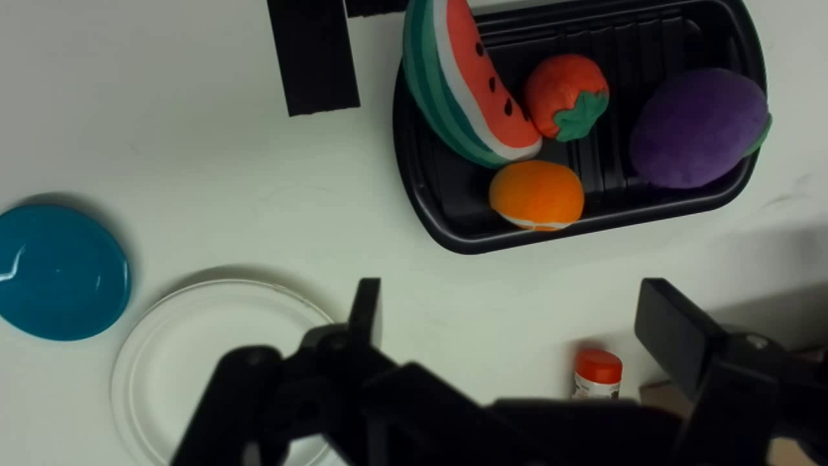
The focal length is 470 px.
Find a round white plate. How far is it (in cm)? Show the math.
Pixel: (207, 329)
Endpoints: (116, 424), (275, 285)
Size in pixels = sqrt((275 - 116)**2 + (424 - 285)**2) = 211 px
Real size ~ 15.3 cm
Distance from the camera = focal length * real size / size in pixels = 470 * 15.3 / 211 = 34.1 cm
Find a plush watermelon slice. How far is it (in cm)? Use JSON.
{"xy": [458, 85], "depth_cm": 26.4}
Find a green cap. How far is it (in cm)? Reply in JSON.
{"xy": [581, 116], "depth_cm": 30.0}
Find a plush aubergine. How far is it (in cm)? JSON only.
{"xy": [696, 129], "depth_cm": 29.2}
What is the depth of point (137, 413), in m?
0.349
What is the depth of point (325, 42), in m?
0.325
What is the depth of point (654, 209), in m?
0.336
